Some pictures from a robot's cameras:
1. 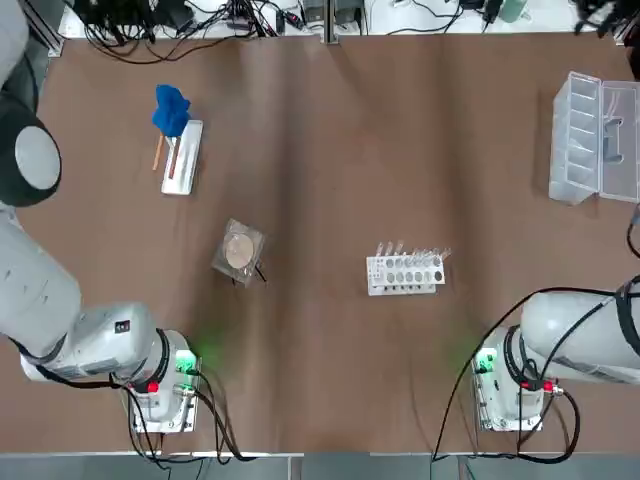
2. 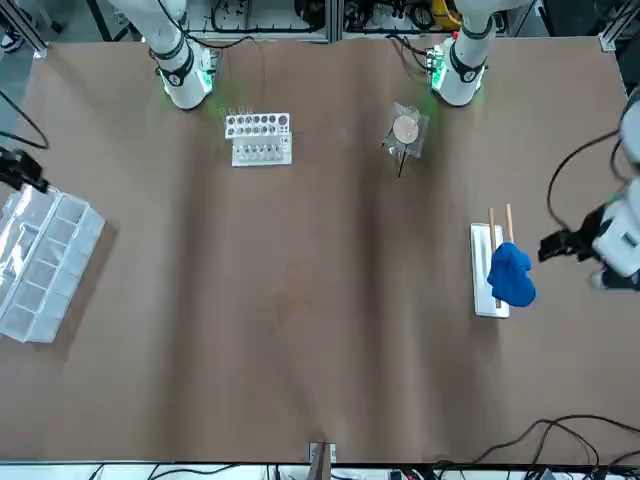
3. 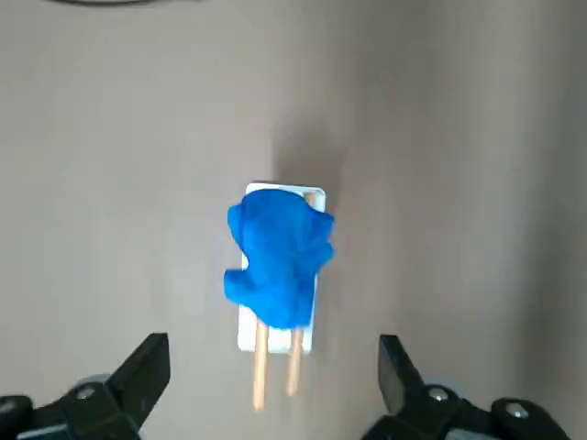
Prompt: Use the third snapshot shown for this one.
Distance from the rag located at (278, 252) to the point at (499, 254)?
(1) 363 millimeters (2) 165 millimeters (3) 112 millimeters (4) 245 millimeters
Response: 1

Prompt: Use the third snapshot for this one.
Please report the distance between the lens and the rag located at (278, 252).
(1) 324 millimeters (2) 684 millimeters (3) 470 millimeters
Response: 1

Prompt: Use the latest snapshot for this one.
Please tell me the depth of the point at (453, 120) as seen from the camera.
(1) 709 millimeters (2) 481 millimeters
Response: 2

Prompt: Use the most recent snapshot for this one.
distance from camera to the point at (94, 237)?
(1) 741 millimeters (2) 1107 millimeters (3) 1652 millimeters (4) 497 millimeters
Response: 4

